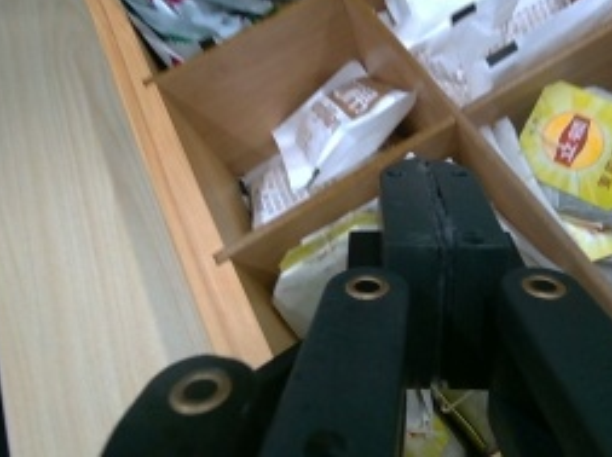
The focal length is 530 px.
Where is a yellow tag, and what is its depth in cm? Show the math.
Pixel: (589, 136)
Edges: (565, 192), (604, 101)
Apparent size = sqrt((604 - 565)^2 + (192 - 101)^2) = 99 px
Actual size ≈ 2.7 cm
Depth = focal length * actual size / apparent size = 530 * 2.7 / 99 = 14.5 cm
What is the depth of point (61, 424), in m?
0.191
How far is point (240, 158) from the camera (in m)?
0.209
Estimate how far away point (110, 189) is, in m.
0.243
